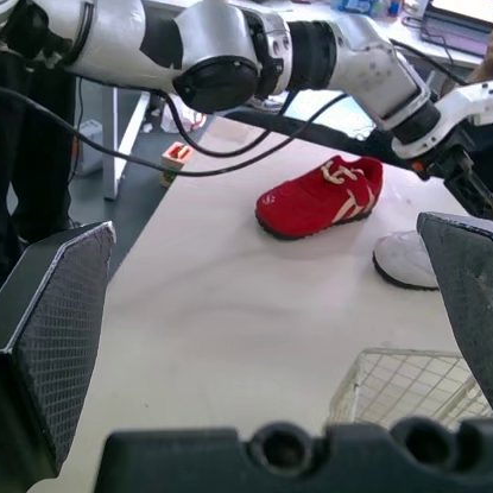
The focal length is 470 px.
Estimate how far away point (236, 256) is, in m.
0.488
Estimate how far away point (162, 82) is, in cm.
34.9
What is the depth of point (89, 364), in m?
0.087
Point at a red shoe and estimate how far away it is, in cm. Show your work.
Pixel: (336, 195)
Endpoints: (312, 169), (330, 226)
Apparent size = √((330 − 312)² + (226 − 169)²) = 60 px
True size ≈ 7.2 cm
Depth = focal length × true size / apparent size = 470 × 7.2 / 60 = 56.4 cm
